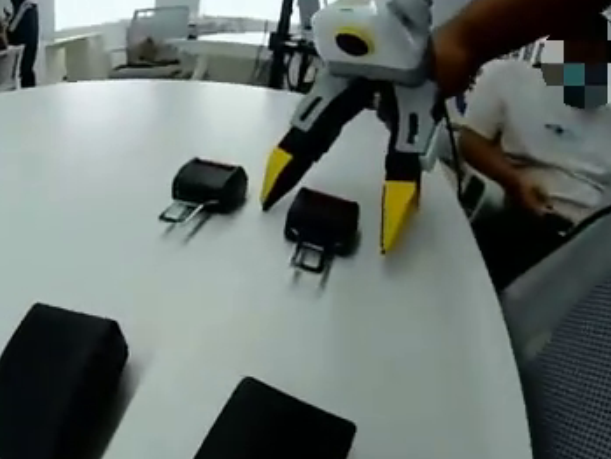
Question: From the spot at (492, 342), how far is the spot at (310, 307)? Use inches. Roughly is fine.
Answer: 5 in.

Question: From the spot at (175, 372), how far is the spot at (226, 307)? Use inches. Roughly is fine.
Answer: 2 in.

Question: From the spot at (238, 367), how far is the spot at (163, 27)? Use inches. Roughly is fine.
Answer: 112 in.

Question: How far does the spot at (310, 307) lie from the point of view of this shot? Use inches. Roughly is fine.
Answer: 9 in.

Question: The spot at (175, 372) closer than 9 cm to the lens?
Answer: Nope.

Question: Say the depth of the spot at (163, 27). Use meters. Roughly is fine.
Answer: 2.32 m.

